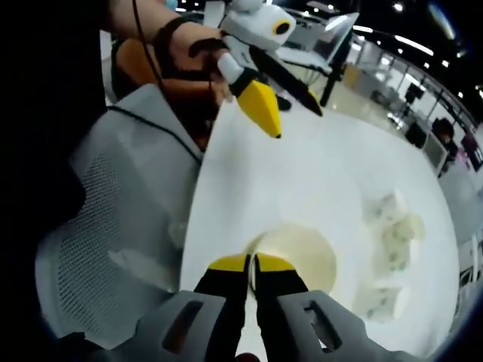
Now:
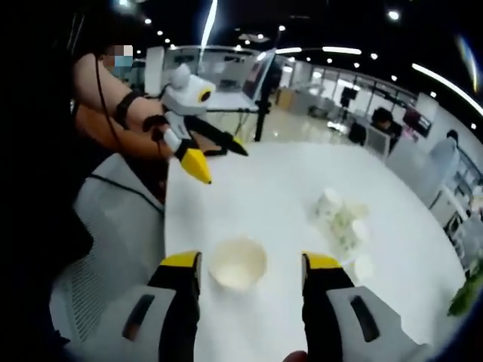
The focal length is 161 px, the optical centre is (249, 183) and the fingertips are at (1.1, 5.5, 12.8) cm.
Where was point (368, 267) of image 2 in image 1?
[407, 298]
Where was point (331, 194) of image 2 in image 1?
[400, 197]
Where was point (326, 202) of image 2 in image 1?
[392, 205]
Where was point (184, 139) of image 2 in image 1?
[248, 68]
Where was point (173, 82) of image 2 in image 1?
[238, 6]
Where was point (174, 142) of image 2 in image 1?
[233, 70]
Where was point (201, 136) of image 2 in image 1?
[266, 78]
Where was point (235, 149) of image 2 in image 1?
[308, 105]
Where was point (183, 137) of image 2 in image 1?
[247, 66]
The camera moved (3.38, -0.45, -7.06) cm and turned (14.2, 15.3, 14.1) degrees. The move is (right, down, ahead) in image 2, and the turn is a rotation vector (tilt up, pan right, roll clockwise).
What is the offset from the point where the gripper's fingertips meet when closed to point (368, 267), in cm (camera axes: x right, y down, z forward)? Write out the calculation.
Match in image 1: (407, 298)
Lens distortion: too large to triangulate
Estimated depth ≈ 17.9 cm
Right of the camera ≈ 19.1 cm
Down from the camera ≈ 13.6 cm
Offset = (right, down, depth) − fingertips = (19.1, 13.6, 17.9) − (1.1, 5.5, 12.8) = (18.0, 8.1, 5.1) cm
Would closing now pinch that exact spot? no
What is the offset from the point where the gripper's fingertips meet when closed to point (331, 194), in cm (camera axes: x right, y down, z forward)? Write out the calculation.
Match in image 1: (400, 197)
Lens distortion: too large to triangulate
Estimated depth ≈ 31.7 cm
Right of the camera ≈ 17.8 cm
Down from the camera ≈ 2.4 cm
Offset = (right, down, depth) − fingertips = (17.8, 2.4, 31.7) − (1.1, 5.5, 12.8) = (16.7, -3.1, 18.9) cm
Would closing now pinch that exact spot? no
